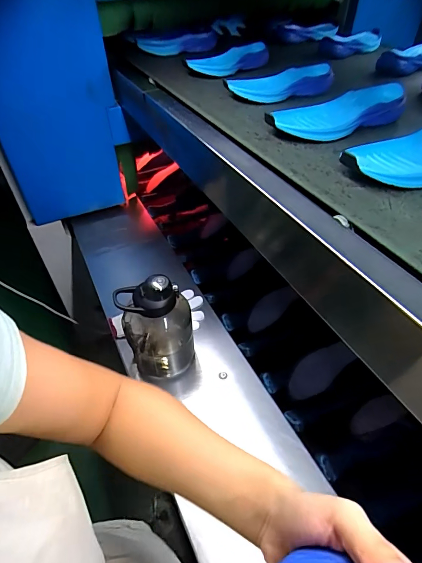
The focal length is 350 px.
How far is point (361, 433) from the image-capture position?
64.5 centimetres

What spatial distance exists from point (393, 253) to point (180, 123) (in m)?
0.439

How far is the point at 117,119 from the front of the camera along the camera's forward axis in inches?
38.14

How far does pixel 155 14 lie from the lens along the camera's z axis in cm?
89.1

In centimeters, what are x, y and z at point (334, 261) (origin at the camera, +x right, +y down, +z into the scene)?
(24.5, -4.0, 69.9)

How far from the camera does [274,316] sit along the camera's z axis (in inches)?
34.15

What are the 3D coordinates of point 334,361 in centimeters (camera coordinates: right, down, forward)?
(26.3, 17.2, 75.3)

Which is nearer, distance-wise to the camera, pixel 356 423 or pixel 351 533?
pixel 351 533

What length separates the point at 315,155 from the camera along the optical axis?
0.544 meters

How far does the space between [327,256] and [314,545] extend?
557mm

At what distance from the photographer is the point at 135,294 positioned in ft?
2.064

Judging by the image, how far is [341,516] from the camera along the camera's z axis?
200 millimetres

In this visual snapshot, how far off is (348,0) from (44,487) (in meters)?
1.512

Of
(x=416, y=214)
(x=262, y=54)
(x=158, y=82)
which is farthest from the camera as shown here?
(x=262, y=54)

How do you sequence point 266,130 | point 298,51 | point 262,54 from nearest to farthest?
1. point 266,130
2. point 262,54
3. point 298,51

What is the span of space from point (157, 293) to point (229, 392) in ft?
0.853

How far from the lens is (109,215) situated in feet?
3.672

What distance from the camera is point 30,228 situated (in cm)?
105.9

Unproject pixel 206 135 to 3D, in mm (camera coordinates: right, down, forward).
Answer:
(-7, -243, 586)

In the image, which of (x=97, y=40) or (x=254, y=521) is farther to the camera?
(x=97, y=40)

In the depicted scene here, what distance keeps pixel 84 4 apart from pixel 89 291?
0.810m

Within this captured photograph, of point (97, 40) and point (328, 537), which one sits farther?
point (97, 40)

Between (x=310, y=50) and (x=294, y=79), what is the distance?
0.451 meters
